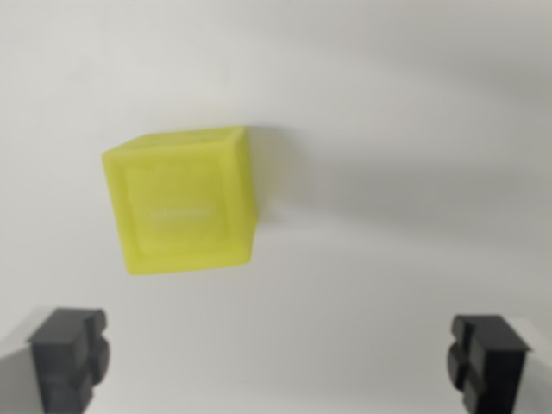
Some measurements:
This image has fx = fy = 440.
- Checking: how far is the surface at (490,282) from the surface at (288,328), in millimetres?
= 118
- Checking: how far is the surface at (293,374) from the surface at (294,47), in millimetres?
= 189
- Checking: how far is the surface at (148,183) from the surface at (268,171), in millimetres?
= 70
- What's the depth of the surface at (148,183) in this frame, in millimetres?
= 183
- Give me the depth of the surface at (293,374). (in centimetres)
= 26.8
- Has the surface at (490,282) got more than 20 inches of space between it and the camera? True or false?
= false
